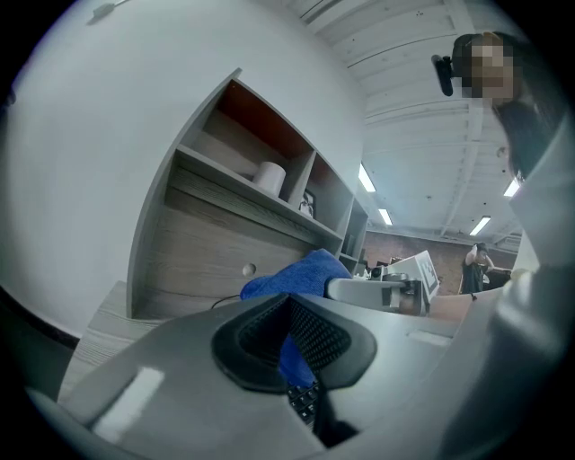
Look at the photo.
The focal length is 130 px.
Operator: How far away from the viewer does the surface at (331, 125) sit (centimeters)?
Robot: Looks like 71.3 cm.
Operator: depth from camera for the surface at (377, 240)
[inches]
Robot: Somewhere near 183.1 in.
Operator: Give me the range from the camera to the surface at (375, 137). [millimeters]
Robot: It's roughly 1735 mm from the lens.
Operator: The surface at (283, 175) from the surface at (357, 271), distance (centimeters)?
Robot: Best guess: 288.5 cm.
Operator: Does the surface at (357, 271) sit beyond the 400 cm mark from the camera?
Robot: no
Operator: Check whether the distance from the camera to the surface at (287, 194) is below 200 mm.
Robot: no
